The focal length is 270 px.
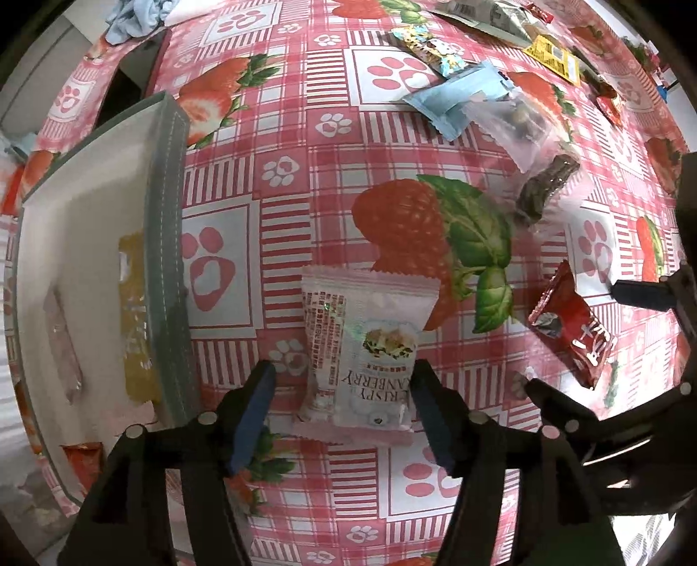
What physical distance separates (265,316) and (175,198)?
0.274ft

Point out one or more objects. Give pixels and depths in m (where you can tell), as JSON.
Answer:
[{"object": "white cranberry snack packet", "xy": [362, 357], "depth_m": 0.104}, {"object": "clear nut packet", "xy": [518, 122]}, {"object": "yellow packet", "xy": [134, 313], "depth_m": 0.106}, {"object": "blue packet", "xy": [452, 96], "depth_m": 0.111}, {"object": "grey-walled box", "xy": [167, 261], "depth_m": 0.110}]

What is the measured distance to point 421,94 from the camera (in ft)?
0.376

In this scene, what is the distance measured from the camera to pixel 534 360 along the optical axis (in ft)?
0.393

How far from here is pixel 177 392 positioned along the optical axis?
3.96 inches

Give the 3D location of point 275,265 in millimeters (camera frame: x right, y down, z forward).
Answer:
(-32, -15, 124)

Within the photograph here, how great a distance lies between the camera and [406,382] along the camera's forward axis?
103 millimetres

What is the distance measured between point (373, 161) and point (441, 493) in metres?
0.191

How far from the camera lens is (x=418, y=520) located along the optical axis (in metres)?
0.118

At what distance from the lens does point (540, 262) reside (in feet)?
0.395

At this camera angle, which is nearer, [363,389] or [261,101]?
[363,389]

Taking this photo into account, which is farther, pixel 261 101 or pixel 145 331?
pixel 261 101

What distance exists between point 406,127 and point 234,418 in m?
0.159

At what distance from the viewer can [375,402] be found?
0.104m

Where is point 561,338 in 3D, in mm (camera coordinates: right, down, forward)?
(119, 22, 108)

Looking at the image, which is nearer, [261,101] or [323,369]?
[323,369]

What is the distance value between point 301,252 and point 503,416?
5.53 inches

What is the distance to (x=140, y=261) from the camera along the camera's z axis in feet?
0.363
